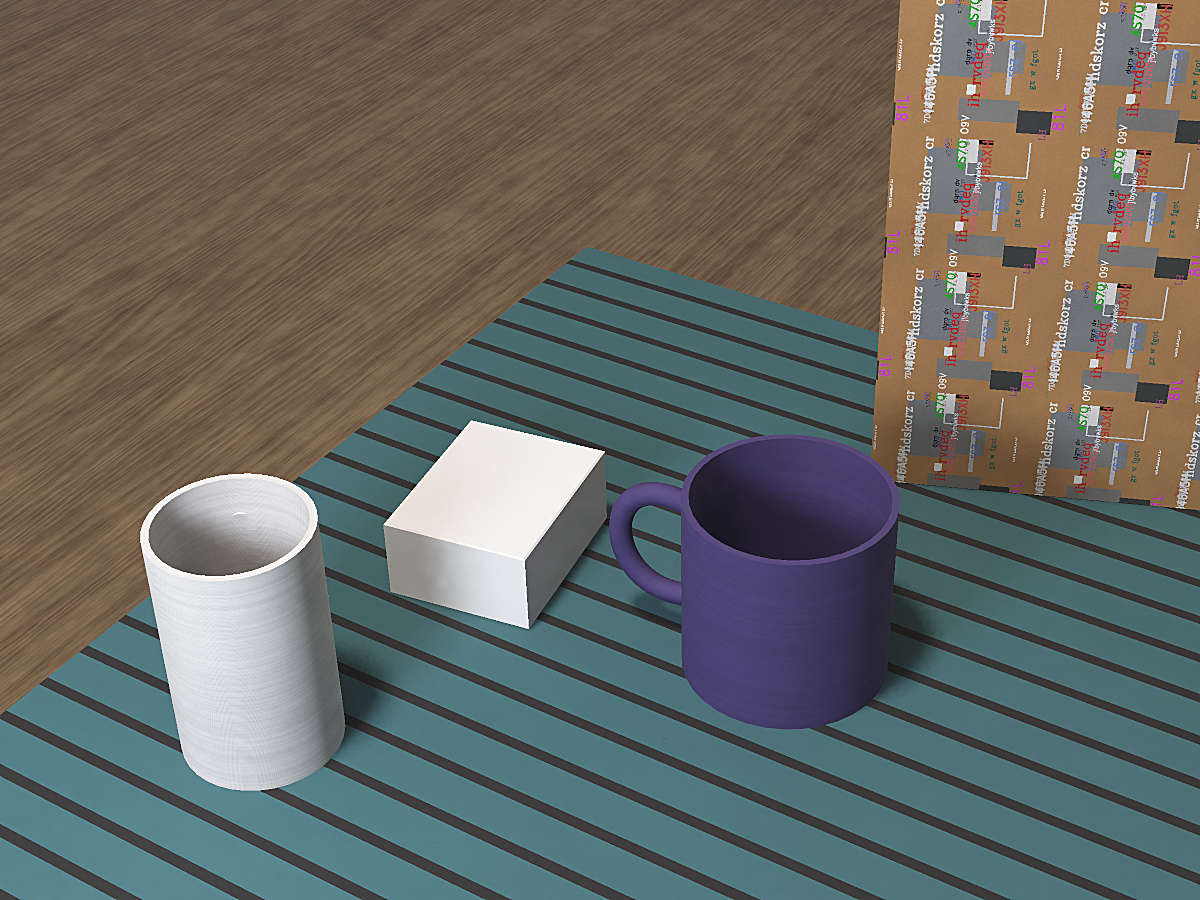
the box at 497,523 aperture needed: 85mm
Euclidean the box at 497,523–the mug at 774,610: 147mm
